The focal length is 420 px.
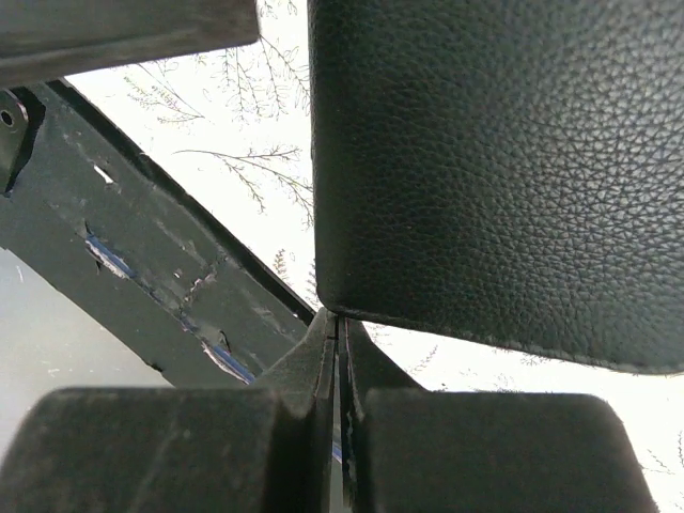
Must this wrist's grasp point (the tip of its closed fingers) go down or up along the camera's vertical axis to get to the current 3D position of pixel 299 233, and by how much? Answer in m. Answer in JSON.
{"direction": "up", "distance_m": 0.032}

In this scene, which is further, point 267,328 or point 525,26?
point 267,328

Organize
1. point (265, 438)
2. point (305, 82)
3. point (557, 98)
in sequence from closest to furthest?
point (265, 438) → point (557, 98) → point (305, 82)

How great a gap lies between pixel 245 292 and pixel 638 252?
18.2 centimetres

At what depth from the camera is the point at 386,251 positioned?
10.8cm

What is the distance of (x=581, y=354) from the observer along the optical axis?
104 mm

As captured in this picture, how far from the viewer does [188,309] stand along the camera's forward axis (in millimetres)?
245

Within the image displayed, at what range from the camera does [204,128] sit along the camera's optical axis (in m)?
0.182

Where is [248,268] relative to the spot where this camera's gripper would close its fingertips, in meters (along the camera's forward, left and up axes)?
(0.071, 0.048, 0.015)

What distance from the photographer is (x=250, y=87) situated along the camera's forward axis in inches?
6.60

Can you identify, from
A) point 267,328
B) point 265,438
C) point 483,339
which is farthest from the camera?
point 267,328

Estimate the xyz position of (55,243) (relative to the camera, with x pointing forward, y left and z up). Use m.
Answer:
(0.247, 0.171, 0.011)

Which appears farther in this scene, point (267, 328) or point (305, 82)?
point (267, 328)

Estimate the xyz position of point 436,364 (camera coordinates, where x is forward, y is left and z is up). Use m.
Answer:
(0.212, -0.048, -0.052)

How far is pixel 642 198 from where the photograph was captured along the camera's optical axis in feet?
0.288

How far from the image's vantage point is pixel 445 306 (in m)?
0.107

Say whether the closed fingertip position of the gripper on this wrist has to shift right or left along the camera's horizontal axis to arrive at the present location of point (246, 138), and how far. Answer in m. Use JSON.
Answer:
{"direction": "left", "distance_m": 0.040}

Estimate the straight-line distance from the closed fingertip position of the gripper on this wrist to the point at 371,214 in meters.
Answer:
0.054

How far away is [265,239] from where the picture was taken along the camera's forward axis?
203mm

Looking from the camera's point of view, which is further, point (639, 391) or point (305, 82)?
point (639, 391)

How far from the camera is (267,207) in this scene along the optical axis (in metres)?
0.193

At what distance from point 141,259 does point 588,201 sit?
0.223 m

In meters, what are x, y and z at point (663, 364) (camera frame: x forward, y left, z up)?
(0.100, -0.077, -0.025)

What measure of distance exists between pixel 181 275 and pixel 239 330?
0.150ft

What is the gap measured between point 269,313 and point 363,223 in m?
0.137

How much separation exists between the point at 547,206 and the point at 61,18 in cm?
9.6

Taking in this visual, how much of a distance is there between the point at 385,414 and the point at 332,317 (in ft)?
0.311
